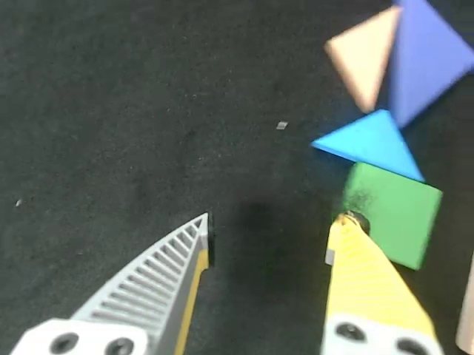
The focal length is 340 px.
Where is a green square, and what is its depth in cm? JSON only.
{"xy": [395, 211], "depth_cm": 13.6}
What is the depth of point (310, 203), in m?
0.146
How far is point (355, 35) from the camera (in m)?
0.143
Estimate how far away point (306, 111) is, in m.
0.148
